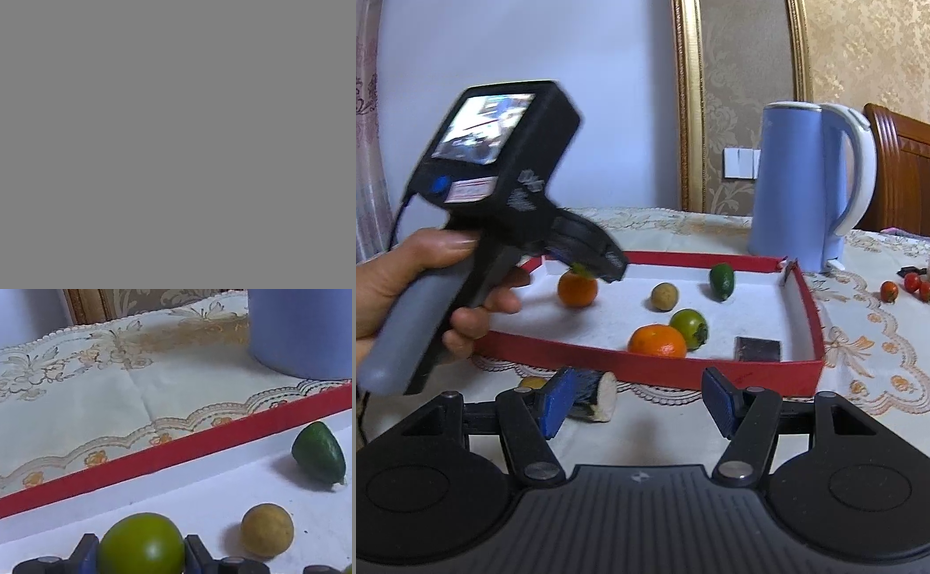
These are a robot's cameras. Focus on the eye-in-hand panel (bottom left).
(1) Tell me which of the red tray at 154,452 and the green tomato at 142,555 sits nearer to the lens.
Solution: The green tomato
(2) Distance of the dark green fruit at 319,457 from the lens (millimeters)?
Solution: 231 millimeters
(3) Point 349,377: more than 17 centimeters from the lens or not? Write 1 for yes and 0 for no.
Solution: 1
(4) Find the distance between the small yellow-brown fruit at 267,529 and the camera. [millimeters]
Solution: 196 millimeters
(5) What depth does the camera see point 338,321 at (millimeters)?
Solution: 316 millimeters
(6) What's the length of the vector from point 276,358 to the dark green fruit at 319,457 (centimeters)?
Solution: 16.4 centimeters
